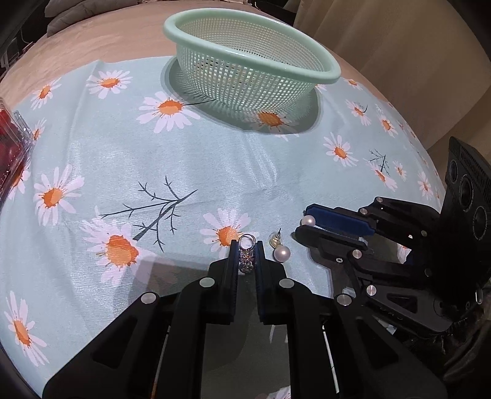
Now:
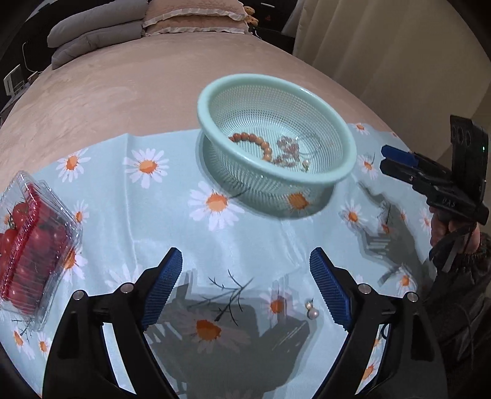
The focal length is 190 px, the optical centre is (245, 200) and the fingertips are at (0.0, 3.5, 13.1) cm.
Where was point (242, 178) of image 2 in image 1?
[205, 87]
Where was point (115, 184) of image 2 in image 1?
[74, 98]
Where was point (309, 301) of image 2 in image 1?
[275, 236]
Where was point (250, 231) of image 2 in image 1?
[203, 137]
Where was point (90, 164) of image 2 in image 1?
[59, 89]
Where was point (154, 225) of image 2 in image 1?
[97, 128]
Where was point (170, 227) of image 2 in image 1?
[113, 131]
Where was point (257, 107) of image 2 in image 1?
[232, 39]
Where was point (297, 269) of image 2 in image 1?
[261, 190]
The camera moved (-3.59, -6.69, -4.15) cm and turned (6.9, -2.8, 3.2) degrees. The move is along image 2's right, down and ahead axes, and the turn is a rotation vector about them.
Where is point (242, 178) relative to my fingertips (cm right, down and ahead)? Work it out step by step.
In image 1: (205, 87)
Lens distortion: too large to triangulate
Depth ≈ 21.3 cm
Right of the camera = (x - centre x) · depth / focal length = (242 - 245) · 21.3 / 190 = -0.3 cm
Down from the camera = (y - centre y) · depth / focal length = (178 - 200) · 21.3 / 190 = -2.5 cm
Offset = (right, down, depth) - fingertips = (-0.3, -2.5, 21.3) - (0.0, 3.5, 13.1) = (-0.3, -6.0, 8.2) cm
Between the fingers? no
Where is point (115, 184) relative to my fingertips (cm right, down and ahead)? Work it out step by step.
In image 1: (74, 98)
Lens distortion: too large to triangulate
Depth ≈ 18.2 cm
Right of the camera ≈ -15.0 cm
Down from the camera ≈ -1.8 cm
Offset = (right, down, depth) - fingertips = (-15.0, -1.8, 18.2) - (0.0, 3.5, 13.1) = (-15.0, -5.3, 5.1) cm
Between the fingers? no
